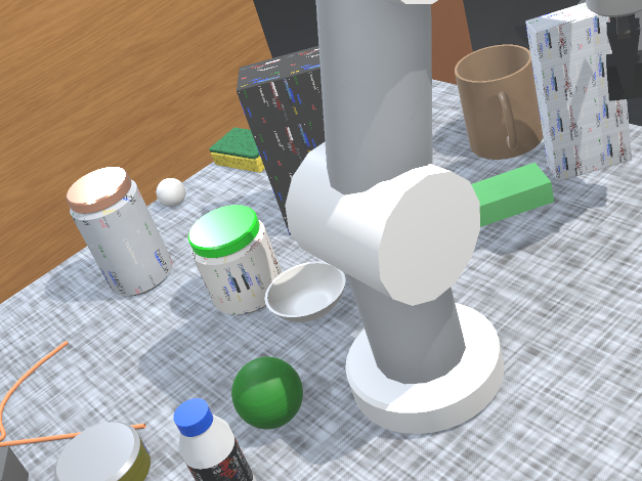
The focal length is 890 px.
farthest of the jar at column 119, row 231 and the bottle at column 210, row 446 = the jar
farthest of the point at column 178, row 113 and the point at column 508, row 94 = the point at column 178, row 113
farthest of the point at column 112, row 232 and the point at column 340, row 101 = the point at column 112, row 232
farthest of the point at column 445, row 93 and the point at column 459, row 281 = the point at column 445, row 93
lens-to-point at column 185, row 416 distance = 721 millimetres
